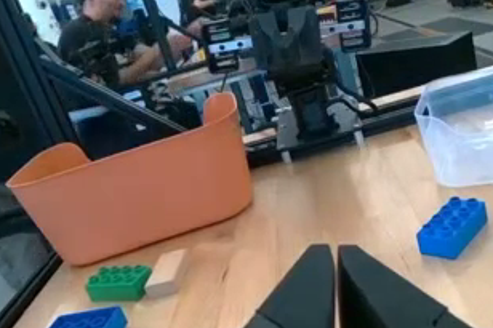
If sunlight bounced off a mirror at the blue block seen at (447, 232) and landed on the green block seen at (117, 284), which way in the frame would the reflected light travel, left or right?
Answer:
Left.
Looking at a see-through print of this image from the printed side, is the blue block seen at (447, 232) to the left or right of the green block seen at (117, 284)?
Answer:
Right.
